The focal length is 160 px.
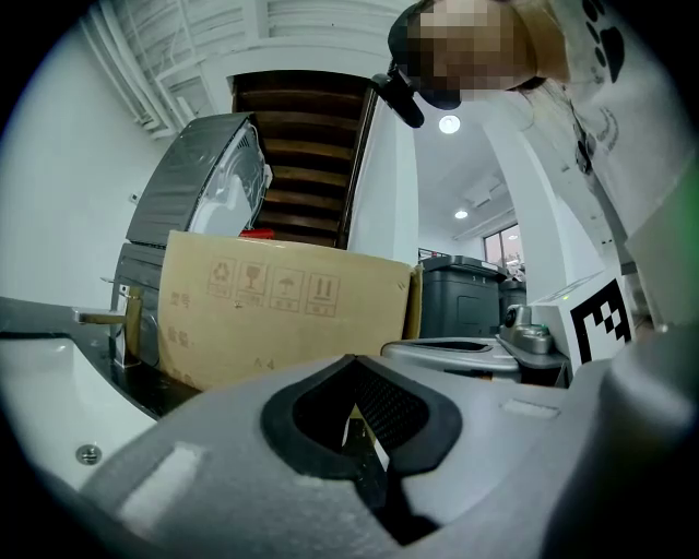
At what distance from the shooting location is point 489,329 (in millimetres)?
649

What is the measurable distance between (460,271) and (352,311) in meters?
0.63

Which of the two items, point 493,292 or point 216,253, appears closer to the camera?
point 216,253

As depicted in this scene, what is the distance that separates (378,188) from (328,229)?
44.79 inches

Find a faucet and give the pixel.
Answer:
[127,322]

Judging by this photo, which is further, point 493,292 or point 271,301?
point 493,292

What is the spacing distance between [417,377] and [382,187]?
2.892ft

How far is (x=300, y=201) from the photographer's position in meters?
1.69

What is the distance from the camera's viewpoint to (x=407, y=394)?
58 mm

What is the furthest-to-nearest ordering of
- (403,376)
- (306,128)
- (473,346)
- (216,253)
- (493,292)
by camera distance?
(306,128), (493,292), (216,253), (473,346), (403,376)

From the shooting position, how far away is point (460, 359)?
0.09 m

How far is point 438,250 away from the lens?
6323 mm

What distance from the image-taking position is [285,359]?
0.25 metres

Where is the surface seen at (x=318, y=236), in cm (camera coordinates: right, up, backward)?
(-43.7, 51.3, -209.8)

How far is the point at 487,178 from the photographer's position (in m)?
3.92

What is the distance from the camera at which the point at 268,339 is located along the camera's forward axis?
24.6 centimetres

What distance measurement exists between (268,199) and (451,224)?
682.5 cm

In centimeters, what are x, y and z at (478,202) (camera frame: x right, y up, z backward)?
(457.0, 263.6, -480.2)
